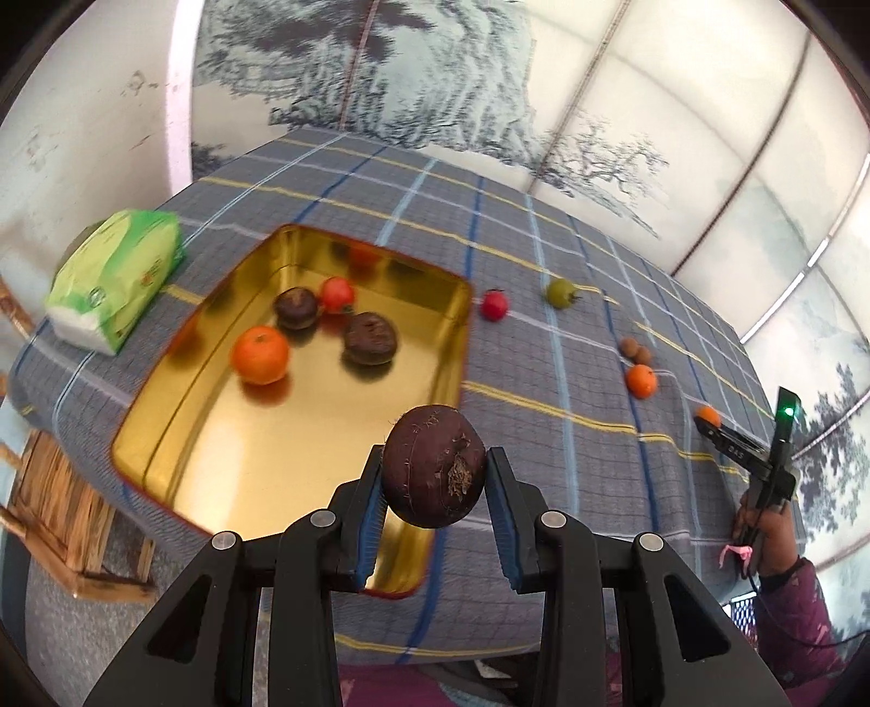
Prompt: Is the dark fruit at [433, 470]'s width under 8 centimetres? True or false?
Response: true

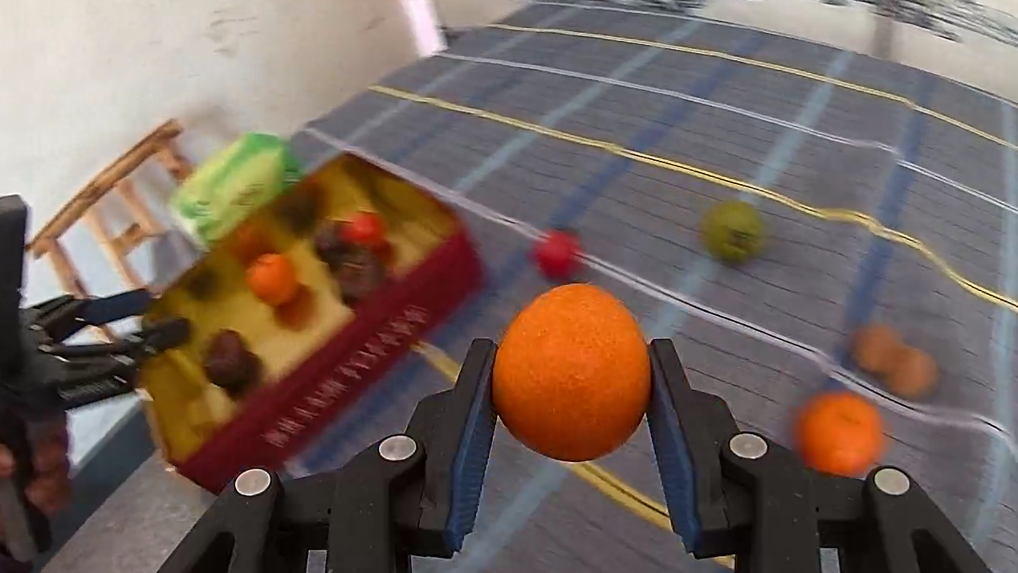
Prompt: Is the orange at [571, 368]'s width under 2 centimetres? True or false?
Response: false

